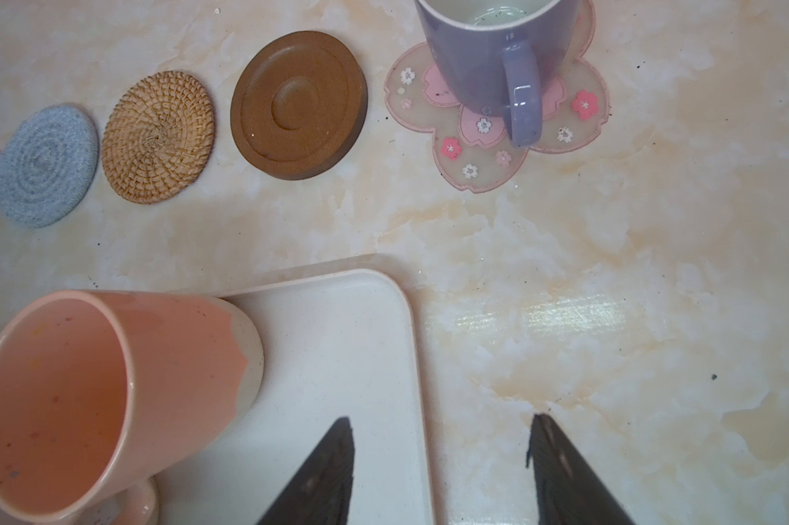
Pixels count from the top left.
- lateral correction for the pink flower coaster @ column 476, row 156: right
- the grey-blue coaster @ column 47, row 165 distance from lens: 31 cm
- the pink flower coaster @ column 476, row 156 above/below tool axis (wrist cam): up 3 cm
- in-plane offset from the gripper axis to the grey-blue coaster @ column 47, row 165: left 35 cm; up 1 cm
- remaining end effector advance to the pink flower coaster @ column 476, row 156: 18 cm
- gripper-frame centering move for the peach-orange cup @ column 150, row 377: left 13 cm; down 3 cm
